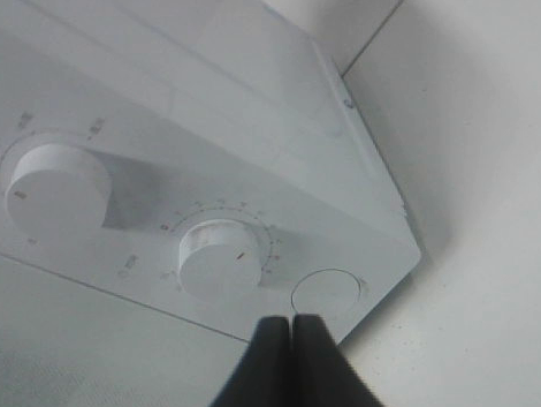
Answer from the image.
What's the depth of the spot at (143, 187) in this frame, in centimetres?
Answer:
The camera is separated from the spot at (143, 187) by 23.7 centimetres.
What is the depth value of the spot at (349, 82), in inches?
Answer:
The estimated depth of the spot at (349, 82) from the camera is 18.1 inches.
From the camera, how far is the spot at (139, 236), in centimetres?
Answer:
The z-distance from the camera to the spot at (139, 236) is 24.9 centimetres.
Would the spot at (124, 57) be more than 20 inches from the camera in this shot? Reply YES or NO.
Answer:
NO
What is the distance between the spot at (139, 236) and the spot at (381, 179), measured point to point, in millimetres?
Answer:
The distance from the spot at (139, 236) to the spot at (381, 179) is 145 millimetres.
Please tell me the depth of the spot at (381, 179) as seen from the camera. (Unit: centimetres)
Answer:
The camera is separated from the spot at (381, 179) by 32.7 centimetres.
